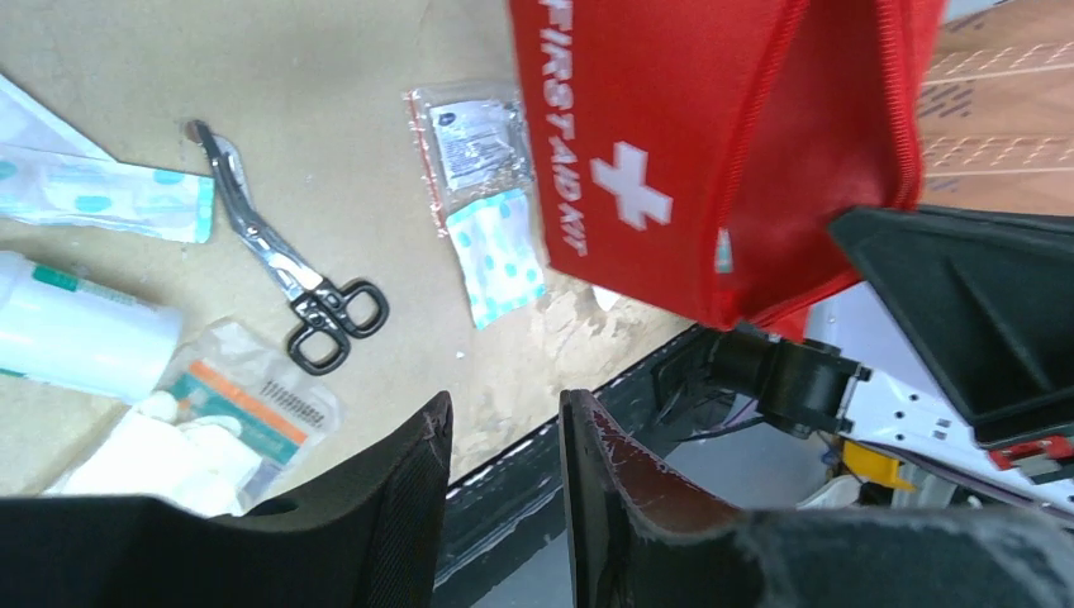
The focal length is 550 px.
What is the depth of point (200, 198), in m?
0.26
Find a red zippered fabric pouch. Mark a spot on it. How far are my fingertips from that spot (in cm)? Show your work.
Where the fingertips would meet: at (516, 401), depth: about 14.8 cm
Red zippered fabric pouch: at (721, 110), depth: about 15.1 cm
Forward = object depth - fingertip depth = 15.1 - 14.8 = 0.3 cm
Right of the fingertips: about 5.7 cm
Down from the fingertips: about -8.0 cm
Straight-line distance = sqrt(forward^2 + right^2 + down^2) = sqrt(0.3^2 + 5.7^2 + (-8.0)^2) = 9.8 cm
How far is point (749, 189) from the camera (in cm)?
20.8
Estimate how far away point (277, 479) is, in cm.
31.8
